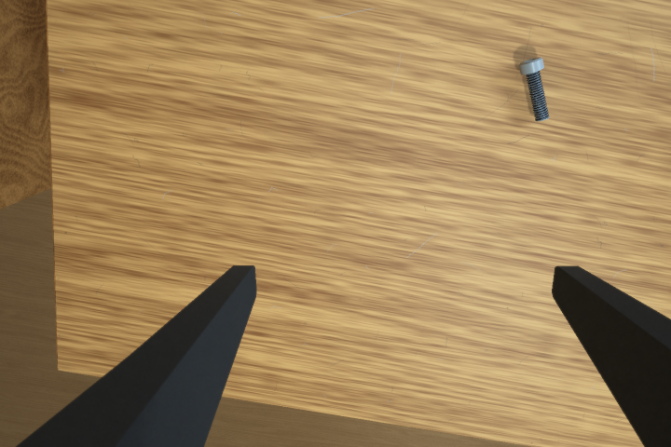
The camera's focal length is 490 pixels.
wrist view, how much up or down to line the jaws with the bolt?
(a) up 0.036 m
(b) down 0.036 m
a

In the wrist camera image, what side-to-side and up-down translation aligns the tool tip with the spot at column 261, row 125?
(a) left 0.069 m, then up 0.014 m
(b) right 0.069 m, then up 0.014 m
a

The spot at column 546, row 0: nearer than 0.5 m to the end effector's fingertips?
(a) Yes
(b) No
a

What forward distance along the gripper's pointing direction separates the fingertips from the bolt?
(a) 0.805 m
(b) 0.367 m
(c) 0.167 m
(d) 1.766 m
c

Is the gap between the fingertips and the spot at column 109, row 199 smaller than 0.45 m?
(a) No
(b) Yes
b

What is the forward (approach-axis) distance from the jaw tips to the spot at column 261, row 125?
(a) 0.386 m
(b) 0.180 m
b

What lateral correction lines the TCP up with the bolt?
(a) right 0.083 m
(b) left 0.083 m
a

